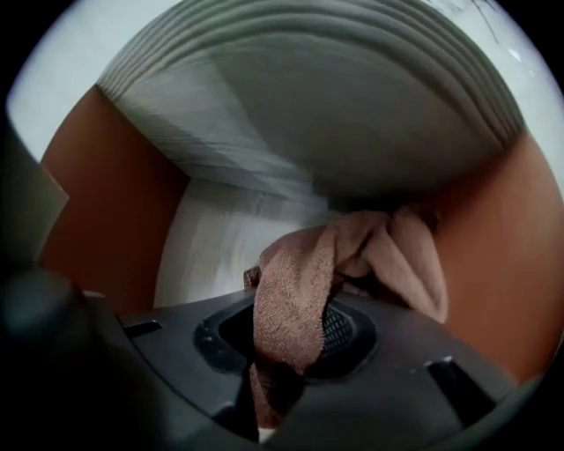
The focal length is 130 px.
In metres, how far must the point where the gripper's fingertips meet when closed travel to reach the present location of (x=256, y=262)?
0.027

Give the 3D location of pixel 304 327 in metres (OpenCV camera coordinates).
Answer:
(0.011, 0.061, 0.065)

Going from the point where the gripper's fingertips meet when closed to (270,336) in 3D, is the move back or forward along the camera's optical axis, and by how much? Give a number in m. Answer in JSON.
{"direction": "back", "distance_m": 0.041}

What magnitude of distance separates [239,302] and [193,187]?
131 millimetres

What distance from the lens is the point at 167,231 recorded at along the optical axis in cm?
11.7

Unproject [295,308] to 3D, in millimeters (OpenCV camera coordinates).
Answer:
(6, 50, 69)

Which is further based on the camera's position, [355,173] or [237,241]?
[237,241]

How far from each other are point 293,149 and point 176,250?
0.146 metres

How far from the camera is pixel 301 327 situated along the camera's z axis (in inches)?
2.58

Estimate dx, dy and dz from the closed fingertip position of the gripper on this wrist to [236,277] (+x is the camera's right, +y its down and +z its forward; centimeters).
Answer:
(-3.6, -0.3, 0.4)

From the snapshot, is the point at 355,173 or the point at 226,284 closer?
the point at 355,173

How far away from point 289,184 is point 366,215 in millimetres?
65

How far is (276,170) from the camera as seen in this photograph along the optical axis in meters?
0.089

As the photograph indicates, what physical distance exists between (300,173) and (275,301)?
8.3cm

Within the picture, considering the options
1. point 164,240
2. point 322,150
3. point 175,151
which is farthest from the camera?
point 164,240

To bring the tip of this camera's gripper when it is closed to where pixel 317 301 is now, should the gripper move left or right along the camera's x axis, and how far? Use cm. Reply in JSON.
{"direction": "right", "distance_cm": 2.6}

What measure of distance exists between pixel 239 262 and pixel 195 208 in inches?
2.97

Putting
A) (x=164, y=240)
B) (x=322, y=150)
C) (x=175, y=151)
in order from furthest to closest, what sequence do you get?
(x=164, y=240)
(x=175, y=151)
(x=322, y=150)

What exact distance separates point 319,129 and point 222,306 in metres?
0.103

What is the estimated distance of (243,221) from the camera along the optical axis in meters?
0.122

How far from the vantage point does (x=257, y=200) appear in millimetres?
126

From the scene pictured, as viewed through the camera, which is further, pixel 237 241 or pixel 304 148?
pixel 237 241

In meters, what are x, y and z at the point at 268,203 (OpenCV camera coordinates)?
(-0.016, -0.019, 0.126)

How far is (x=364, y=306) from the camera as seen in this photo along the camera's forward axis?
0.204ft

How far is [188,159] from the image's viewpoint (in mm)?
96

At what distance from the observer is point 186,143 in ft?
0.244

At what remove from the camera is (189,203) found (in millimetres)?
127
